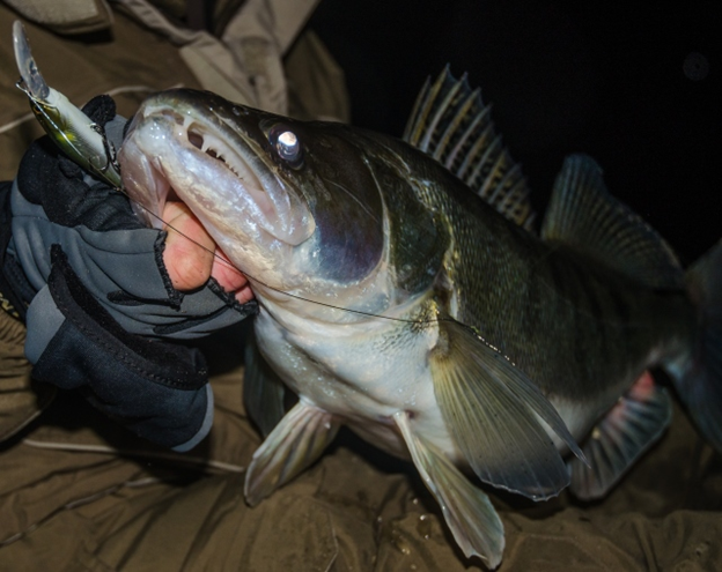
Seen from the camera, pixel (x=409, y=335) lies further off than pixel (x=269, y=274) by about 67 millimetres.
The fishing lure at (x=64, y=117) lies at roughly 407 millimetres from the camera.
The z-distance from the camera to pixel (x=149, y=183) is 411 millimetres.
